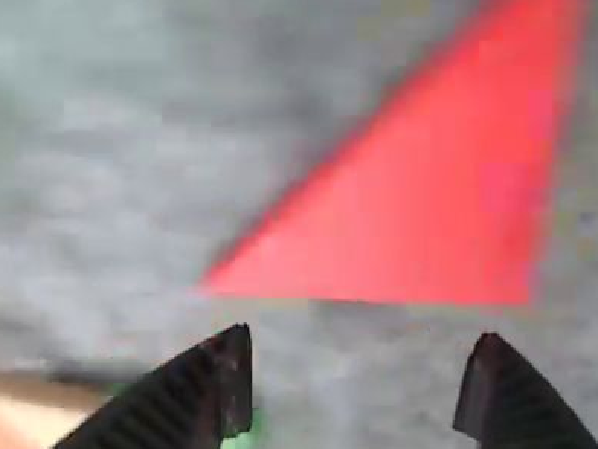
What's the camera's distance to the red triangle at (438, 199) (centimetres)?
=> 14.1
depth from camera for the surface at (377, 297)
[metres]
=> 0.155
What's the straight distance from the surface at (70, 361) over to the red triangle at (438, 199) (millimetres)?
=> 97
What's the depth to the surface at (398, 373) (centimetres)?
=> 16.8
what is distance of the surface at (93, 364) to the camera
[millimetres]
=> 170
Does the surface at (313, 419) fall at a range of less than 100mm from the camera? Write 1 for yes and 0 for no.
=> 0
